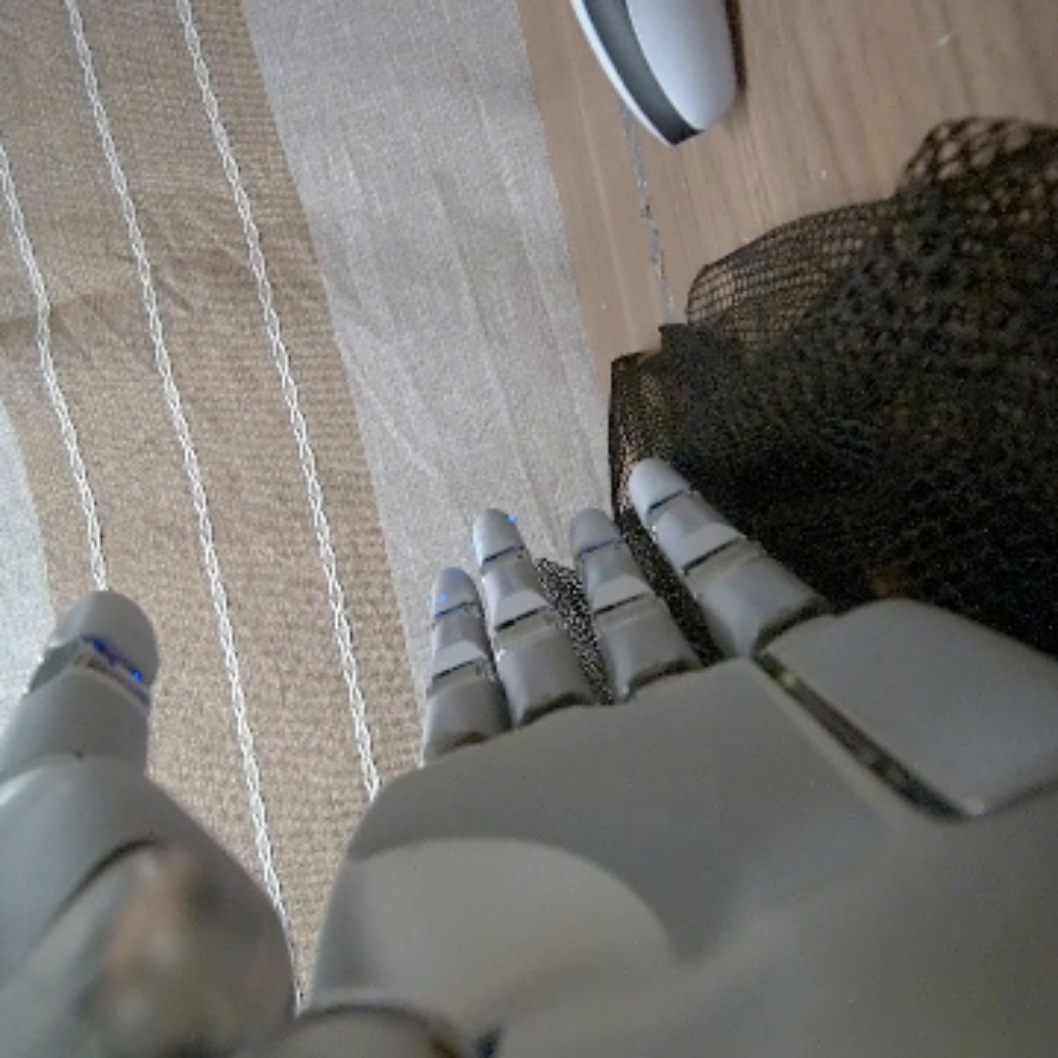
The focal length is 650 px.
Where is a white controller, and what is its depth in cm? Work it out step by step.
Position in the image: (659, 54)
Edges: (603, 73), (736, 73)
Size in the image = 736 - 603 = 133 px
Physical size ≈ 3.9 cm
Distance from the camera = focal length · physical size / size in the image = 650 · 3.9 / 133 = 19.1 cm
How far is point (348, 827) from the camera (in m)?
0.583
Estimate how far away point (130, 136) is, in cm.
63.3
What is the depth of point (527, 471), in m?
0.591
